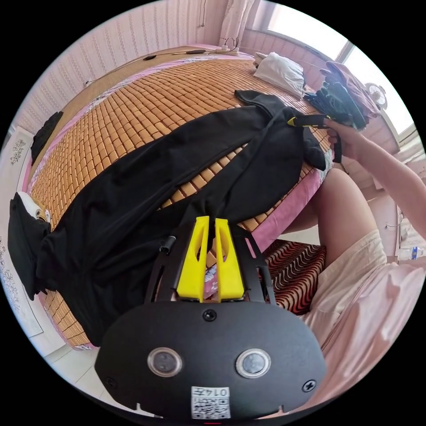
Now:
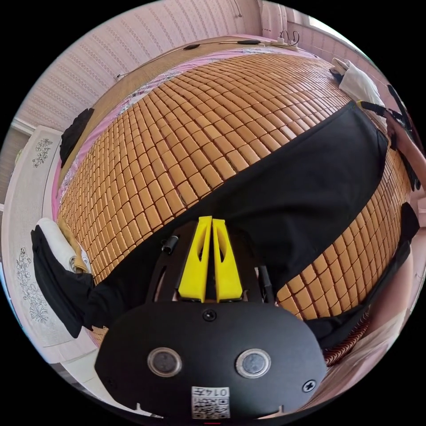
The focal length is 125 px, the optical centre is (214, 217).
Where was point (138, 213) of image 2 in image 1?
[89, 161]
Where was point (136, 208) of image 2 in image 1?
[89, 159]
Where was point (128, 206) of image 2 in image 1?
[84, 160]
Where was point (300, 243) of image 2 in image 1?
[173, 148]
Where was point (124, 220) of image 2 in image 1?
[80, 169]
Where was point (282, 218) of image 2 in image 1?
[162, 139]
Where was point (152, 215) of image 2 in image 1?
[97, 159]
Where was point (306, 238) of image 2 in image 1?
[179, 146]
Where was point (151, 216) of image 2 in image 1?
[96, 160]
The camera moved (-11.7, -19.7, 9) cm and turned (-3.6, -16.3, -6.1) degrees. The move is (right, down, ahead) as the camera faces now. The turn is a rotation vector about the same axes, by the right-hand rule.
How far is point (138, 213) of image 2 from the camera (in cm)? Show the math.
Same point in image 1: (89, 161)
Lens distortion: too large to triangulate
Depth ≈ 20.5 cm
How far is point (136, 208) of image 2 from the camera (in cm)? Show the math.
Same point in image 1: (89, 159)
Lens distortion: too large to triangulate
Depth ≈ 20.7 cm
